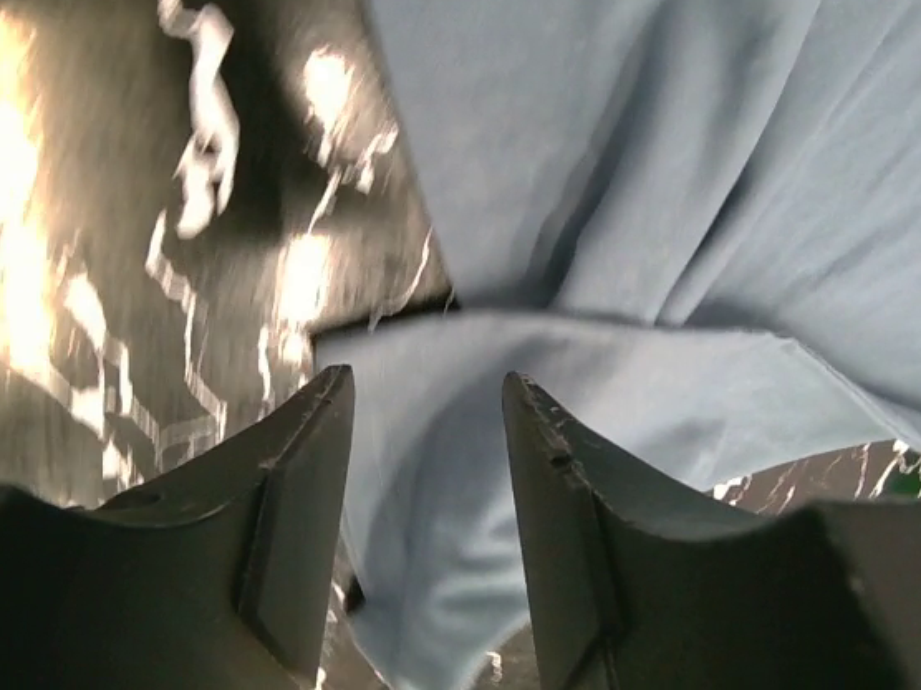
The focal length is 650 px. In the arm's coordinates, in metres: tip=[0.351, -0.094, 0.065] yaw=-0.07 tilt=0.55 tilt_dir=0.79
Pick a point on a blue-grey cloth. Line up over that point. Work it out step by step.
Blue-grey cloth: at (683, 106)
Where the gripper would land: (364, 288)
Error right in the image ≈ 0.094 m
Error up in the image ≈ 0.052 m
Image right, in the arm's axes = (cos(yaw), sin(yaw)) = (cos(-0.07), sin(-0.07)) = (0.998, -0.070)
Image up, in the arm's axes = (-sin(yaw), cos(yaw)) = (0.070, 0.998)
Move = error right · image right + error up · image up = 0.094 · (0.998, -0.070) + 0.052 · (0.070, 0.998) = (0.097, 0.045) m
New position = tip + move = (0.351, -0.094) + (0.097, 0.045) = (0.448, -0.049) m
Length of the move = √(0.097² + 0.045²) = 0.107 m
Lined up to begin with (within 0.02 m)? 0.107 ≥ 0.02, so no
